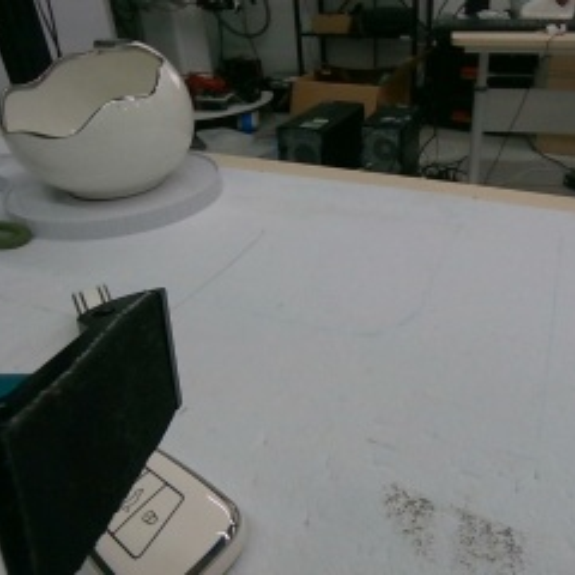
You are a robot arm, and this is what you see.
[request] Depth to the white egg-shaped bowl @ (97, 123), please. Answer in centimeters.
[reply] 34.7 cm.
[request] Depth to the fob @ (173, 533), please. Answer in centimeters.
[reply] 16.2 cm.
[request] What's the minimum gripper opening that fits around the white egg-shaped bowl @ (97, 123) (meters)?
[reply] 0.127 m.
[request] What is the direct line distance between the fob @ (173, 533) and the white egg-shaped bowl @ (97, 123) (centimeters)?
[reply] 28.8 cm.
